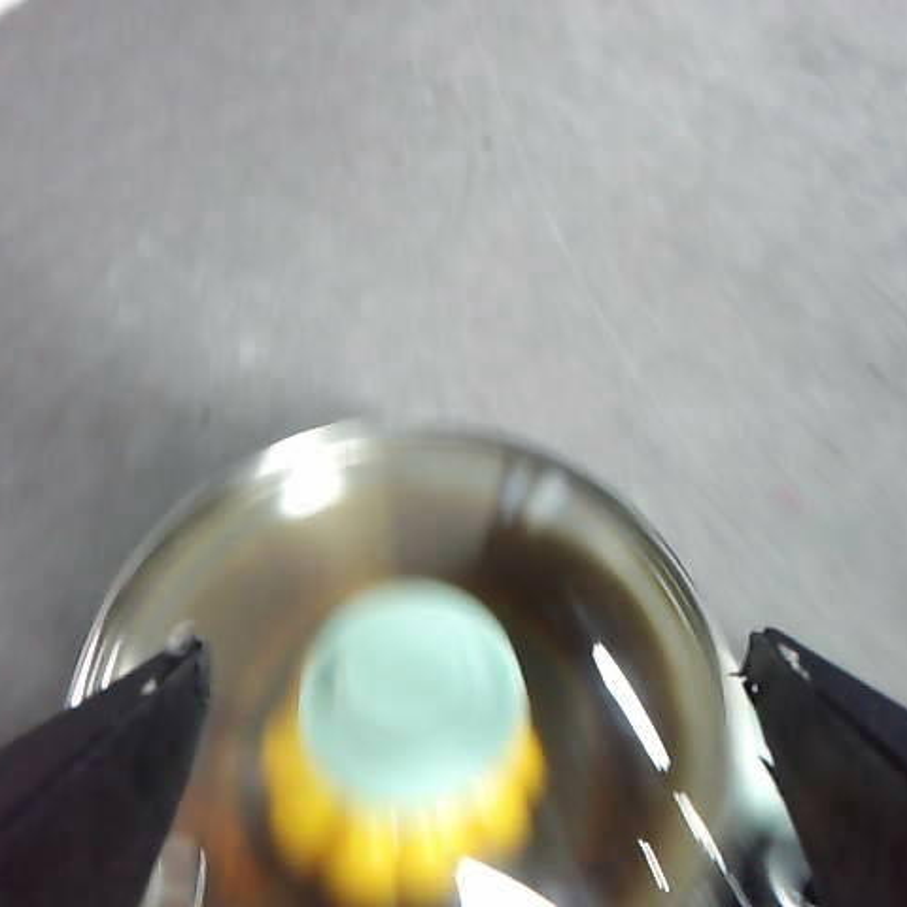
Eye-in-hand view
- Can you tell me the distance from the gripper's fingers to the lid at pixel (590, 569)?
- ~10.5cm
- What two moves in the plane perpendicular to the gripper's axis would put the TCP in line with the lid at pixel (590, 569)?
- right 2.8cm and down 3.6cm
